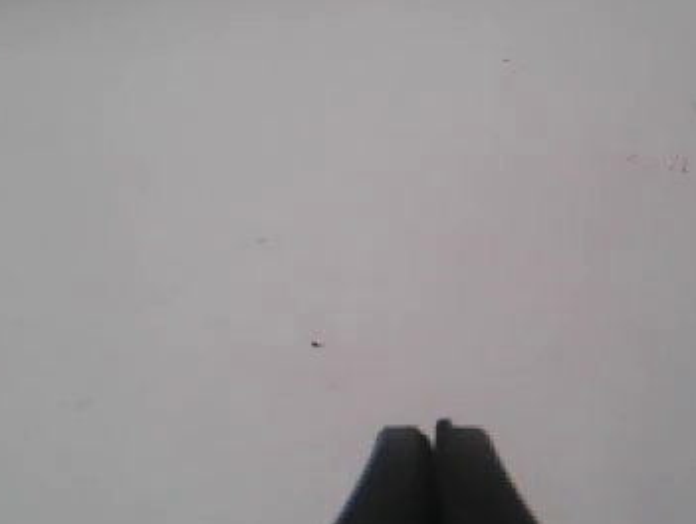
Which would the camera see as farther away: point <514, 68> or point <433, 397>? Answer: Point <514, 68>.
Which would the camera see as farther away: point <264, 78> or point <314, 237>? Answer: Point <264, 78>.
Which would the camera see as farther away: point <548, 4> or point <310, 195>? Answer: Point <548, 4>.
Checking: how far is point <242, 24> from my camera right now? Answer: 46.2 centimeters.
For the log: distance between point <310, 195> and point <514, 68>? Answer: 11.5 centimeters.
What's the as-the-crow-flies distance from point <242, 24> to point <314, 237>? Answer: 15.2 centimeters.
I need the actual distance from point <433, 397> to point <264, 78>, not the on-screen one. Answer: 19.1 centimeters.
